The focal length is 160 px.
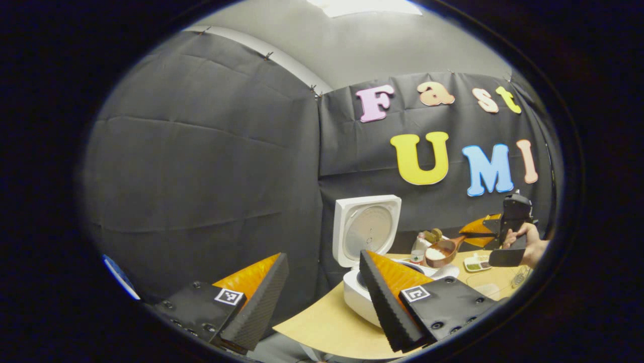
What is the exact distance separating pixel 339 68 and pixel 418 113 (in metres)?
2.18

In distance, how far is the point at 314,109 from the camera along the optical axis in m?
1.24

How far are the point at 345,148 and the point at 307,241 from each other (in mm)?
759

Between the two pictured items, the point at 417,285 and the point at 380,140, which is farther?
the point at 380,140

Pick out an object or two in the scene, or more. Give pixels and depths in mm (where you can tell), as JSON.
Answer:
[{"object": "open rice cooker", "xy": [366, 227], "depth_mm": 486}, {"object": "wooden spoon", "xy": [443, 250]}]

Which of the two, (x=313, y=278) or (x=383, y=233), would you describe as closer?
(x=383, y=233)

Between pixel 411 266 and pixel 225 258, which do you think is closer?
pixel 411 266

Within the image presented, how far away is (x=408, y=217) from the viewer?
81.9cm

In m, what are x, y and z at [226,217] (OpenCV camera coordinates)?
(-0.389, 0.154, 0.554)

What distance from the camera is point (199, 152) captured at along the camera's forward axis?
18.39 inches

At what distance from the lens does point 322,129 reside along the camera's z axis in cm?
122.2

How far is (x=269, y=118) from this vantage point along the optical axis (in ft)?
2.63

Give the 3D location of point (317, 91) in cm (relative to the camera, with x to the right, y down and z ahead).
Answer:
(-5.2, -104.1, 136.6)

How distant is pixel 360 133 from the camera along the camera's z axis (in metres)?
1.04

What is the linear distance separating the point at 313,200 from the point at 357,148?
0.50m

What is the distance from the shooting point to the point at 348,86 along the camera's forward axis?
3.817 feet

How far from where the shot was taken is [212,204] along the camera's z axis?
0.51 m

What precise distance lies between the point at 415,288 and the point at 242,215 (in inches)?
27.34
